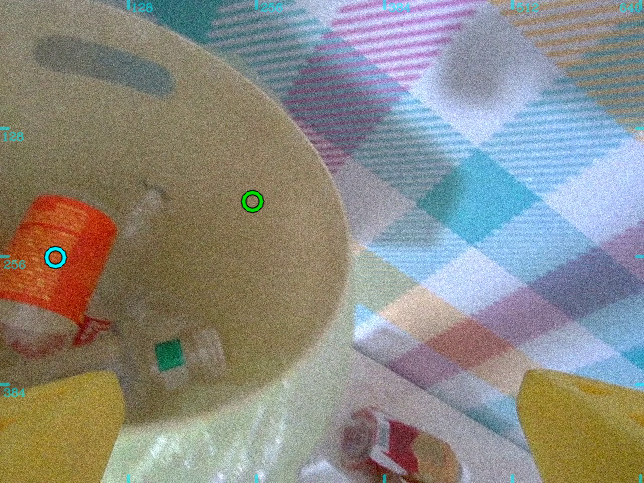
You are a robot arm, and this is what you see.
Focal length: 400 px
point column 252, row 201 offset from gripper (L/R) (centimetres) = left by 5
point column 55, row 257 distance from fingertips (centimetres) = 22
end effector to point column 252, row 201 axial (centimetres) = 24
